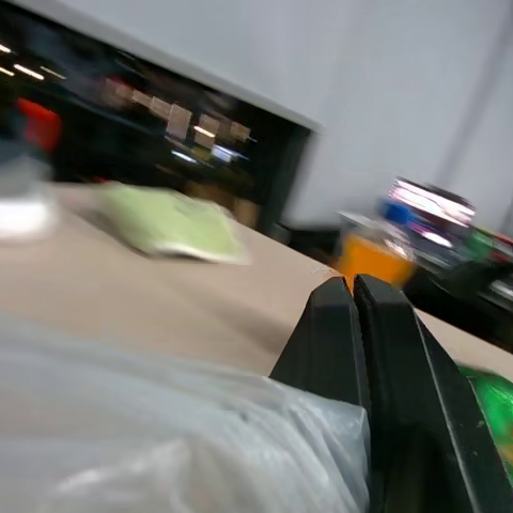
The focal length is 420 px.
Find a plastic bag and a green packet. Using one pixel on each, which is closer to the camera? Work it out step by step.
Plastic bag: pixel (83, 426), depth ≈ 6.0 cm
Green packet: pixel (161, 221), depth ≈ 50.7 cm
Comparison: 6.0 < 50.7
Answer: plastic bag
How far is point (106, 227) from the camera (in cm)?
50.5
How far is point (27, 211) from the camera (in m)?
0.405
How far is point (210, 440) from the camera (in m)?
0.057
